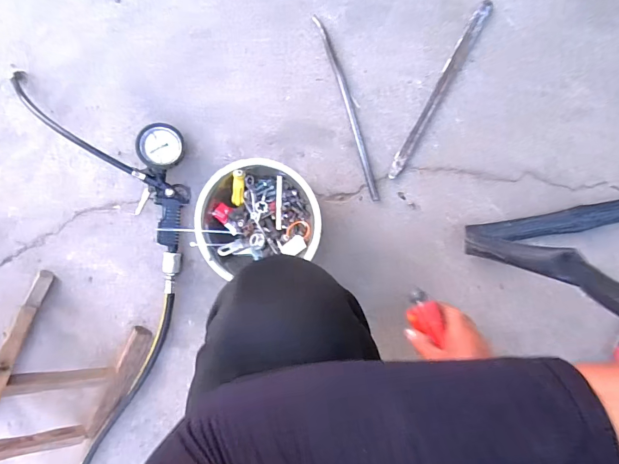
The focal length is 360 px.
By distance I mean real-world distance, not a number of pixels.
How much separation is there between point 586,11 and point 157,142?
2.169 ft

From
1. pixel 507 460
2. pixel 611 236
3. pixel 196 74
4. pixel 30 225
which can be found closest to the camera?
pixel 507 460

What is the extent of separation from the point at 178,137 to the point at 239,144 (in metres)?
0.10

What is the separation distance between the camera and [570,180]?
522 mm

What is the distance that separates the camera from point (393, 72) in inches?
22.07

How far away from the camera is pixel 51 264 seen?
0.67 meters

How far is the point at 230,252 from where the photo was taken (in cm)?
56.6

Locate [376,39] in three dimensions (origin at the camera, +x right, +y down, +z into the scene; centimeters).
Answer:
(10.4, -29.9, 56.1)

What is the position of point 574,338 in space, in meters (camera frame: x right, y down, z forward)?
(0.376, 0.150, 0.515)

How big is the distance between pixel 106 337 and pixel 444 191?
637 millimetres

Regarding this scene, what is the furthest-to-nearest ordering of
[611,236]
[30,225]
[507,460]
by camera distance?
[30,225], [611,236], [507,460]

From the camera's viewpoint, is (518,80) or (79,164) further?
(79,164)

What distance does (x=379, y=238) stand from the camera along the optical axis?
1.907 feet

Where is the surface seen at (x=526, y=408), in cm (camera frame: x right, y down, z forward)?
(10.0, 8.2, 16.8)

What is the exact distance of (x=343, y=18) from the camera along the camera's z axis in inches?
22.25

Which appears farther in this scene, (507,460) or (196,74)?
(196,74)

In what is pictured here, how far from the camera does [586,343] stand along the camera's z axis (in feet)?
1.67

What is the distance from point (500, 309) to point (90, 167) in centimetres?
72.4

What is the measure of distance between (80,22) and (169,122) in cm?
24.4

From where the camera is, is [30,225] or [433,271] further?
[30,225]

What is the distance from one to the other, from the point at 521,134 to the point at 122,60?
0.66 metres

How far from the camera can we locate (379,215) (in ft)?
1.89

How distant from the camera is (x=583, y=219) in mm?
510
